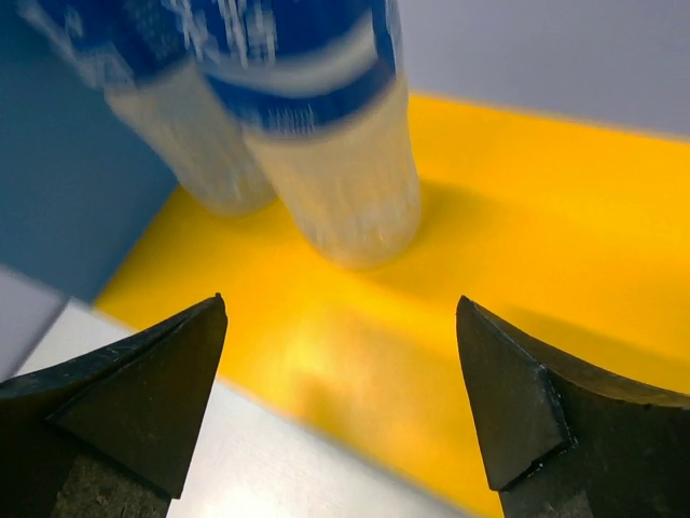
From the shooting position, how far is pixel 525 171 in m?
0.216

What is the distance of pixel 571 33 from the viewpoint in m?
0.344

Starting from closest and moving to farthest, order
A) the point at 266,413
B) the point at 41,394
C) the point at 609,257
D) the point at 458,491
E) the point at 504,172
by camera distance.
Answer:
the point at 41,394 → the point at 458,491 → the point at 609,257 → the point at 504,172 → the point at 266,413

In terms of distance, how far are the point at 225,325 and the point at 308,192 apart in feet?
0.190

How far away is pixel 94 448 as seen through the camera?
7.7 cm

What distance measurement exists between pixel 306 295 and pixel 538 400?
5.73 inches

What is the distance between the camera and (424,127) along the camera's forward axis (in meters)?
0.243

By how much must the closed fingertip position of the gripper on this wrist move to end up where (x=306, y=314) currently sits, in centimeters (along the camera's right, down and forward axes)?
(-1.8, 1.0, 5.9)

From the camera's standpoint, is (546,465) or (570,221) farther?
(570,221)

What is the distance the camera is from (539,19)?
346mm

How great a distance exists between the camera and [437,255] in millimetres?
207

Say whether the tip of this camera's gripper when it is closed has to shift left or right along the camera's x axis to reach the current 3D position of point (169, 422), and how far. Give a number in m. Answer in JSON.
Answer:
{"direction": "left", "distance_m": 0.042}

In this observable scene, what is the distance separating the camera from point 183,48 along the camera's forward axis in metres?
0.163

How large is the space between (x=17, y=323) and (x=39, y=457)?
64.0 centimetres

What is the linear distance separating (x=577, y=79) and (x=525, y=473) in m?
0.392

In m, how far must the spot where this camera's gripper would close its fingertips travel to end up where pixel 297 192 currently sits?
0.049

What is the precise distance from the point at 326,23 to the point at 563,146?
0.536 ft

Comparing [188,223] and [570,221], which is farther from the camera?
[188,223]

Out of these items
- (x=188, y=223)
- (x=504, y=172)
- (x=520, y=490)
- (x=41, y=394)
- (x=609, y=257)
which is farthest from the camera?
(x=188, y=223)

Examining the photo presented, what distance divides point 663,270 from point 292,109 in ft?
0.556

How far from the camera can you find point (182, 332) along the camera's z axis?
11.5cm

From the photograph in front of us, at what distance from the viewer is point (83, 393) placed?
7.4 centimetres

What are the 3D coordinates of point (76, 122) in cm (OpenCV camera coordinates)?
(-13.3, -6.4, 20.1)

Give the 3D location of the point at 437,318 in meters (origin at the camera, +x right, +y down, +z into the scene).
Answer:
(0.038, 0.028, 0.193)

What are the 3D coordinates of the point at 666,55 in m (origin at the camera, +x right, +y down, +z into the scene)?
(0.245, -0.157, 0.328)

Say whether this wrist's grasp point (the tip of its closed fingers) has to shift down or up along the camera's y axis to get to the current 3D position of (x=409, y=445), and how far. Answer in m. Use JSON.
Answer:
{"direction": "down", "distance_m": 0.059}

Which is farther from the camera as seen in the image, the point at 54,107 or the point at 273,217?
the point at 273,217
